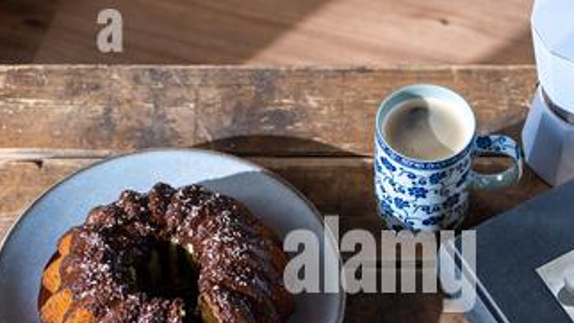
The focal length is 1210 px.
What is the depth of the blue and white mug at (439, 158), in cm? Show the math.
Edge pixels: (373, 157), (523, 157)
Physical size ≈ 17.0 cm
Size in the image = 523 - 373 = 150 px
Depth = focal length · physical size / size in the image = 1210 · 17.0 / 150 = 137.1 cm
